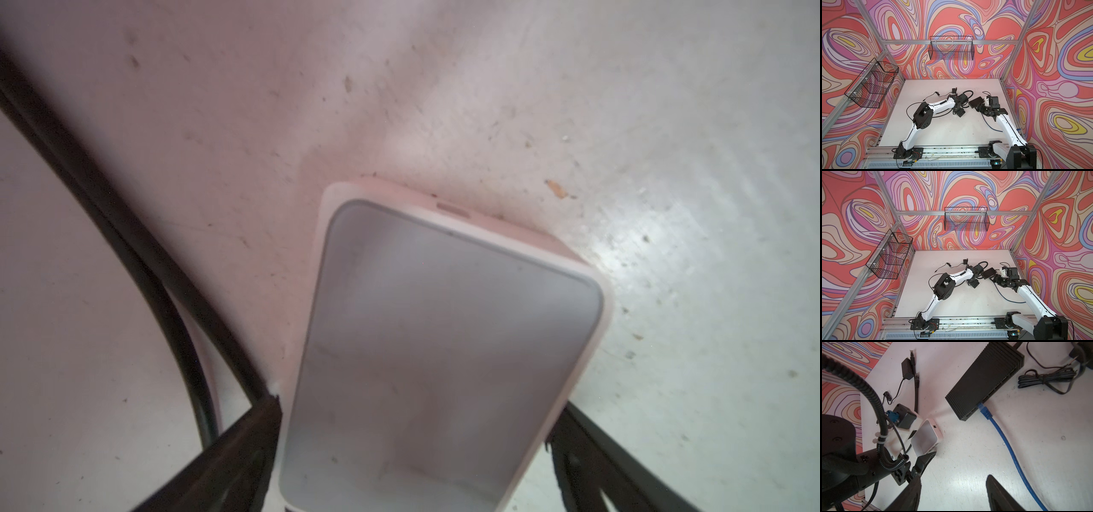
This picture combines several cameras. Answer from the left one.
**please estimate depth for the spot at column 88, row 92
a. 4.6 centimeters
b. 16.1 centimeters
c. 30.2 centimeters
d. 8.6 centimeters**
d.

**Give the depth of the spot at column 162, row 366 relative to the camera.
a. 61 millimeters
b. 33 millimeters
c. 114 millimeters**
c.

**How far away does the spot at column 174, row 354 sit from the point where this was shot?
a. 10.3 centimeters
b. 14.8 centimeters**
a.

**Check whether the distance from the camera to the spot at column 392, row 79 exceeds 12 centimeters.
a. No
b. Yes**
a.

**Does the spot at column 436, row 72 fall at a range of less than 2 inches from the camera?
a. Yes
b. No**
b.

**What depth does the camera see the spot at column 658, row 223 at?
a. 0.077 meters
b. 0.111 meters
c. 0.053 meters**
a.

